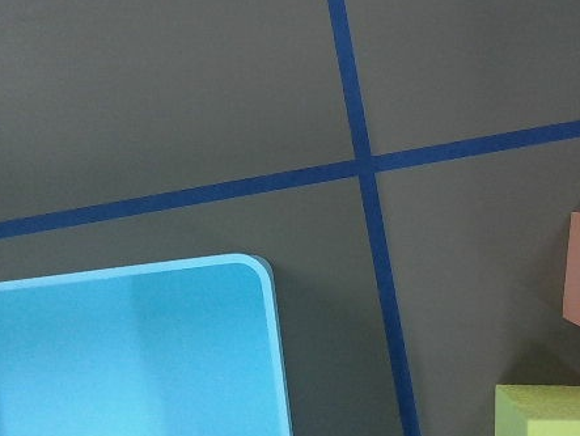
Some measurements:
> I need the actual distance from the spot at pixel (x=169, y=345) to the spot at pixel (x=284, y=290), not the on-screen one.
About 7.7 centimetres.
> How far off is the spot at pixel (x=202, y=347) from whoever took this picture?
About 37.2 centimetres.
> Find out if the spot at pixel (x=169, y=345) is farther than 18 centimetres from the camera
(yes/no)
Yes.
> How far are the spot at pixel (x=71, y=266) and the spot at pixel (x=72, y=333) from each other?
About 4.0 centimetres.
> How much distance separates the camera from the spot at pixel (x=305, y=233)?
About 36.7 centimetres.
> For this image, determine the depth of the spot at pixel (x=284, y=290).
About 36.9 centimetres.
